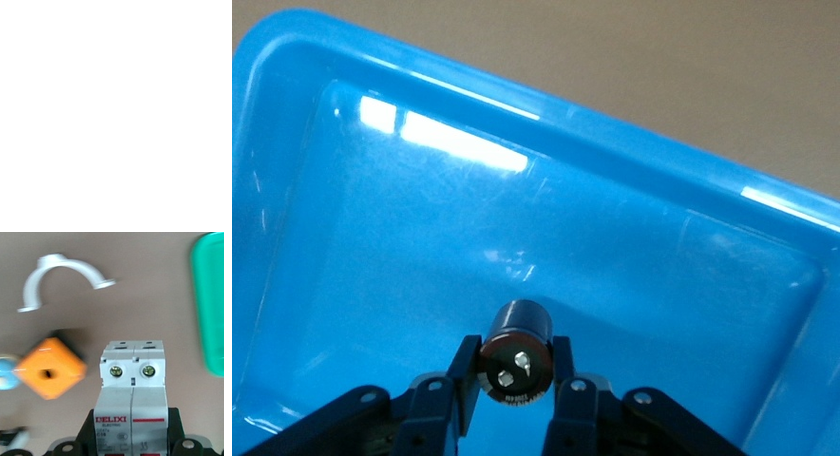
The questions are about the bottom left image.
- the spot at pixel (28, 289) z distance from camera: 44.9 cm.
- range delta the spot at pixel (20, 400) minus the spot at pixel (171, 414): 43.0 cm.
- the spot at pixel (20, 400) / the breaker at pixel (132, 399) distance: 48.0 cm.
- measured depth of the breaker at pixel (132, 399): 14.3 cm.
